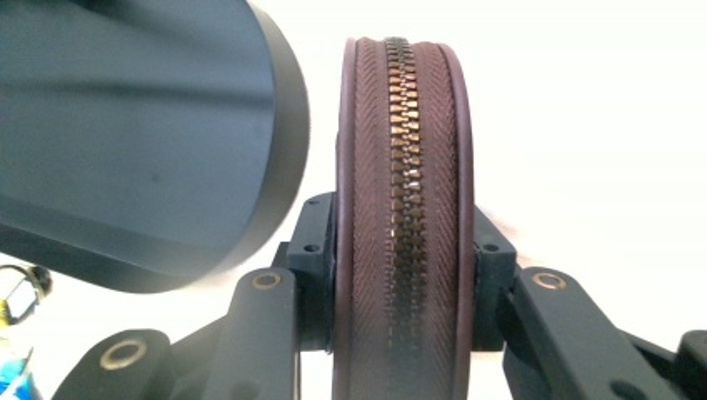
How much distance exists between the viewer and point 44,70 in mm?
208

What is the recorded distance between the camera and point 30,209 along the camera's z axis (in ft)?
0.714

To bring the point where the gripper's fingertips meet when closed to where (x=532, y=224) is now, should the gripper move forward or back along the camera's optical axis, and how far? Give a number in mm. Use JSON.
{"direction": "forward", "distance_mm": 22}

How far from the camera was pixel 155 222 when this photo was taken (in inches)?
7.37

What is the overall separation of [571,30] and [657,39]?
0.086 feet

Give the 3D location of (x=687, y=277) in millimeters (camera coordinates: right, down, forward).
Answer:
(112, 26, 120)

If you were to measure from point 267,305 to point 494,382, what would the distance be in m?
0.106

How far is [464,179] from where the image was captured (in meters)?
0.073

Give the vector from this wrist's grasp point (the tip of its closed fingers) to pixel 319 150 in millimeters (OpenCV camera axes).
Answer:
(-23, -30, 47)

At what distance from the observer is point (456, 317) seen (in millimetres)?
74

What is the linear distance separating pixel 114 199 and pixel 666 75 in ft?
0.819

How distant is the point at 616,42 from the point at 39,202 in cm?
29.8

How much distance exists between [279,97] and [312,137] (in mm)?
30

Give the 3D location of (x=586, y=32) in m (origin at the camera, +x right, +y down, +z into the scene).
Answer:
(0.083, -0.059, 0.126)

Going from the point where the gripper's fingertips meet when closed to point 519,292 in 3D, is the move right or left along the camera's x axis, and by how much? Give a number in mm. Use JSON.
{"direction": "right", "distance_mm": 25}

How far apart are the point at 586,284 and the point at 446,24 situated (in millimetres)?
111

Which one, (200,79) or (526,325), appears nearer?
(526,325)

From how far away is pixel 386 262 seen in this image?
0.072 metres

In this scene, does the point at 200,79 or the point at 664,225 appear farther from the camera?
the point at 200,79

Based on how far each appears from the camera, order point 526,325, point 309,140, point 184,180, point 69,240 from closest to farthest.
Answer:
point 526,325
point 309,140
point 184,180
point 69,240

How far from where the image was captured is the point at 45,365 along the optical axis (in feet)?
0.717

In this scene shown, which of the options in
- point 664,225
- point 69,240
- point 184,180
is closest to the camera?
point 664,225

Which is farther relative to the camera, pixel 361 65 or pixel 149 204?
pixel 149 204

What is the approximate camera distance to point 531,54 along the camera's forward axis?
0.132 m

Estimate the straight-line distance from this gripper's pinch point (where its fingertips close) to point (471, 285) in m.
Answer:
0.043

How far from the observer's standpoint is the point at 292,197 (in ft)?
0.529

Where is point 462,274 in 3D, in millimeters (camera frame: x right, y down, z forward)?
(22, 15, 73)
